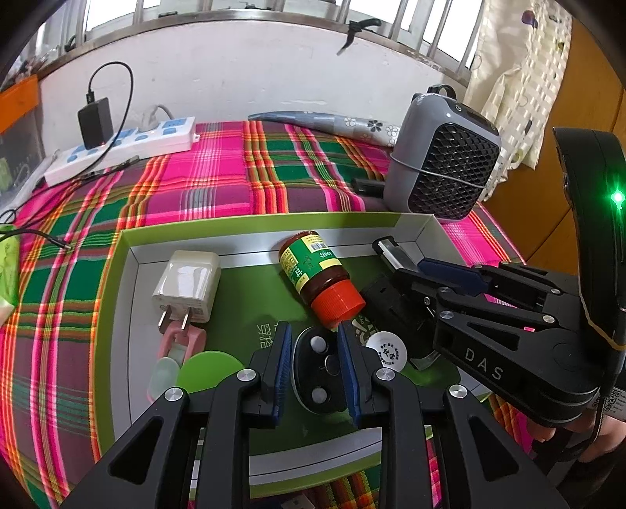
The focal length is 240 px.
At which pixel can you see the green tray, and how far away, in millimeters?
(117,298), 106 millimeters

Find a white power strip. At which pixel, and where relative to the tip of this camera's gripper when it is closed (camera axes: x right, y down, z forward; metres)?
(121, 147), offset (-0.241, -0.185, 0.075)

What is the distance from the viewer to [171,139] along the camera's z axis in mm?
230

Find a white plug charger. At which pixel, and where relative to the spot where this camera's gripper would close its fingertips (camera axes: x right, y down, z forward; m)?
(188, 286), offset (-0.065, -0.024, -0.016)

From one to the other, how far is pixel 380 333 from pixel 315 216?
84 millimetres

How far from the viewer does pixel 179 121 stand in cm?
25.7

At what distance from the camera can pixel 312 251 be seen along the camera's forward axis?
0.451ft

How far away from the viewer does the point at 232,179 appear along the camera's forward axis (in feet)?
0.737

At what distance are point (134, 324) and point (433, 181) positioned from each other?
25.5 cm

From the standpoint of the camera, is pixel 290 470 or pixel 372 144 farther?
pixel 372 144

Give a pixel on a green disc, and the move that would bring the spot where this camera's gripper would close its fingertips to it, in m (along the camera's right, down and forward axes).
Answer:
(209, 370), offset (-0.043, 0.009, -0.042)

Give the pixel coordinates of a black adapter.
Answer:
[96,118]

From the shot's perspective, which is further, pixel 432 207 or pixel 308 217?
pixel 432 207

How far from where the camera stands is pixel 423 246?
201 millimetres

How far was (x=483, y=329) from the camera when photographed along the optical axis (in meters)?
0.084

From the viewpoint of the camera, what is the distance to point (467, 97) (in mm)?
400

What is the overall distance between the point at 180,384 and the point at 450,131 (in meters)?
0.242

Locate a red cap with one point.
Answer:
(338, 303)

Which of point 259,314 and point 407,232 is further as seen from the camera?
point 407,232

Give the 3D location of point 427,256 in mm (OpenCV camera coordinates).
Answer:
(102, -9, 198)

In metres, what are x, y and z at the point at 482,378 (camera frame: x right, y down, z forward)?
(0.067, 0.044, 0.070)

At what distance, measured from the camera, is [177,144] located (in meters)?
0.237

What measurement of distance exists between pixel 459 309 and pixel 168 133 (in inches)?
13.29
